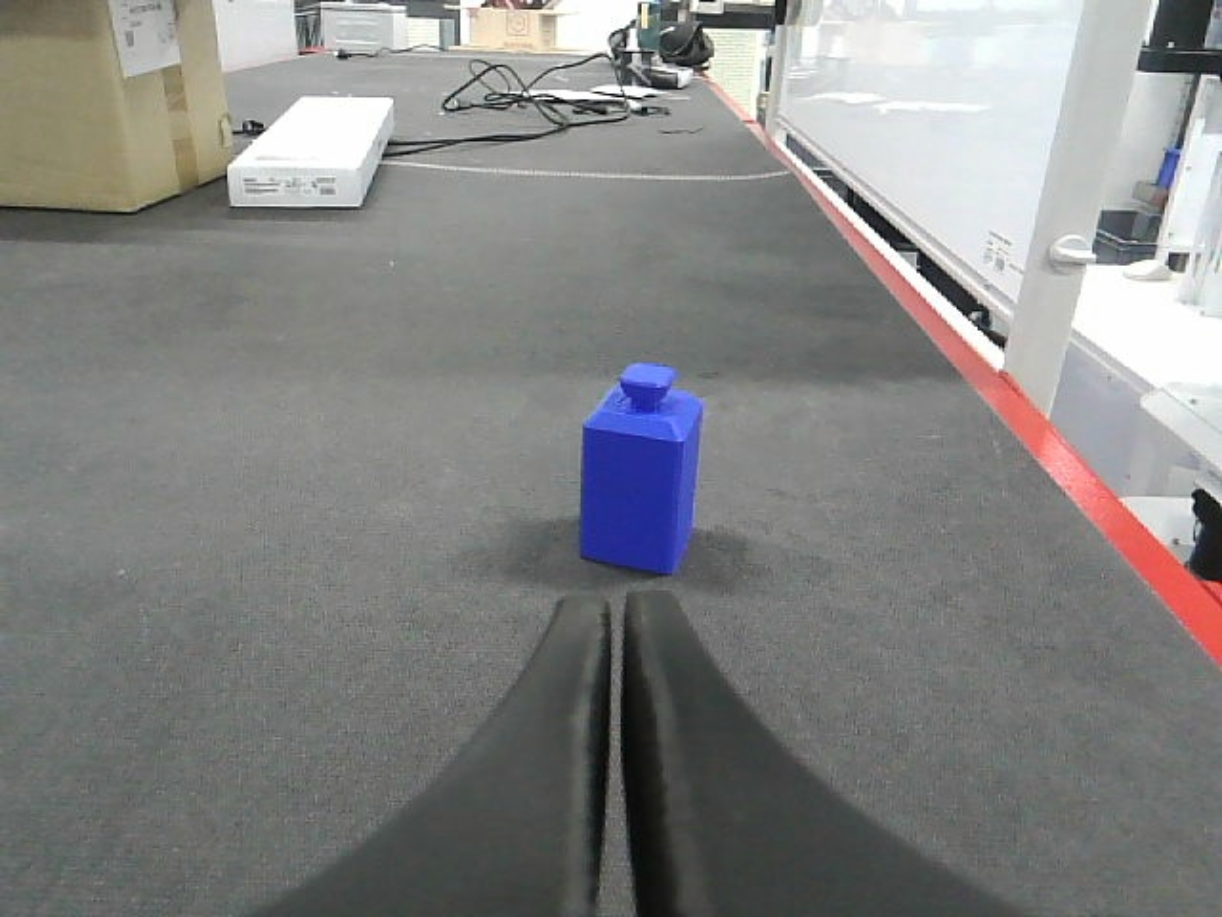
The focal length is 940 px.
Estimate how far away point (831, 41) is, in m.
1.366
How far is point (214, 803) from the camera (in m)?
0.309
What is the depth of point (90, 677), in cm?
36.0
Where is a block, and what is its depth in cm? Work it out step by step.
Pixel: (644, 472)
Endpoints: (630, 568), (648, 364)
Apparent size = sqrt((648 - 630)^2 + (568 - 364)^2) = 205 px
Actual size: about 9.3 cm
Distance = focal length * actual size / apparent size = 940 * 9.3 / 205 = 42.6 cm
